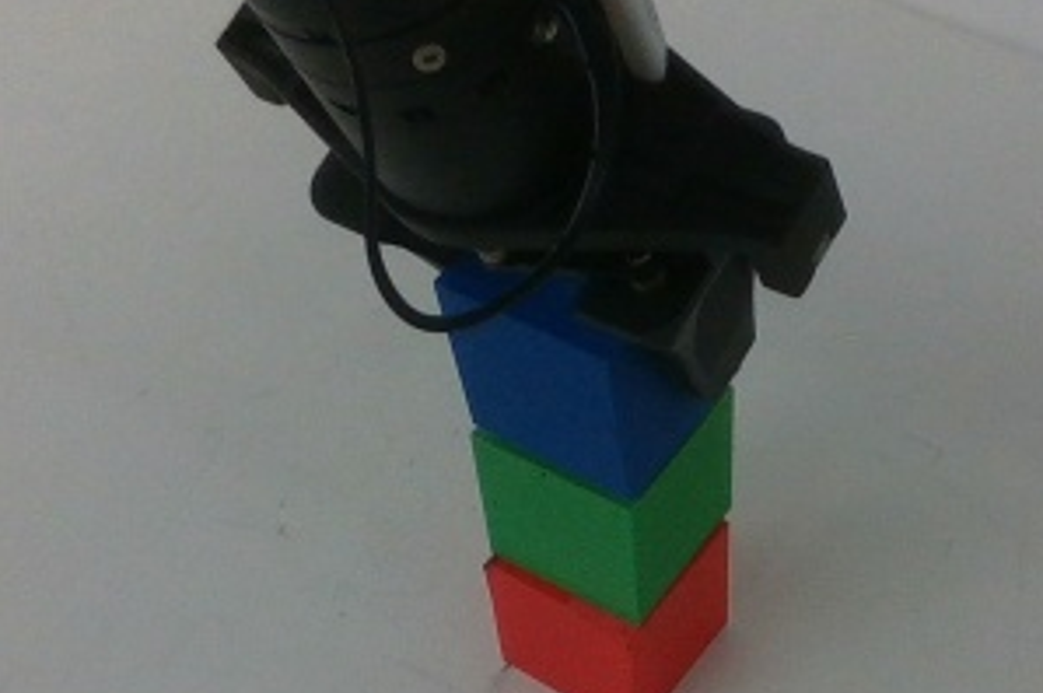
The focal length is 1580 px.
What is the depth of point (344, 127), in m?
0.290
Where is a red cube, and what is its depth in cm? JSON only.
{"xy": [610, 638], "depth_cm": 43.8}
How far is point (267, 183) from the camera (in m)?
0.622
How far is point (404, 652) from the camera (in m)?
0.492
